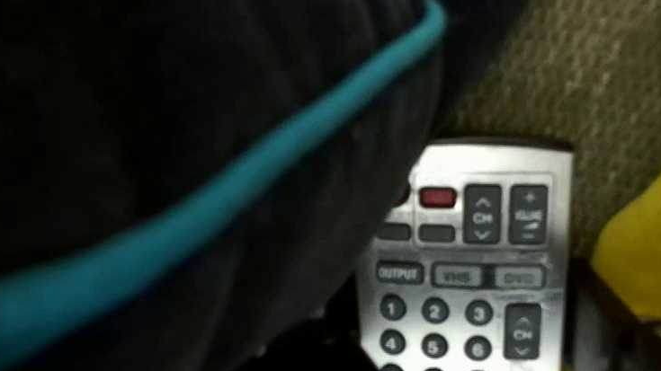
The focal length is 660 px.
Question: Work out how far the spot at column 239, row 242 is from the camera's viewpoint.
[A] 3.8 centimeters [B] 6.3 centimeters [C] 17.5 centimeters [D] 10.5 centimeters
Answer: B

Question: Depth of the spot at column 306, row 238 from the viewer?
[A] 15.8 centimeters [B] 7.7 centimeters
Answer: B

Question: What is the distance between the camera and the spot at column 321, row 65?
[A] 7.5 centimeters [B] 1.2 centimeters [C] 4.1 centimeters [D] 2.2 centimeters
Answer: A

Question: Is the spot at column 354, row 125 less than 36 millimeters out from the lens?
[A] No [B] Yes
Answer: A

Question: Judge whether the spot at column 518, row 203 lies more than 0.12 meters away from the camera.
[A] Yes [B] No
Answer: A

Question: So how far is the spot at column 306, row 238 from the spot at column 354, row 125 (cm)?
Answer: 1.5 centimeters

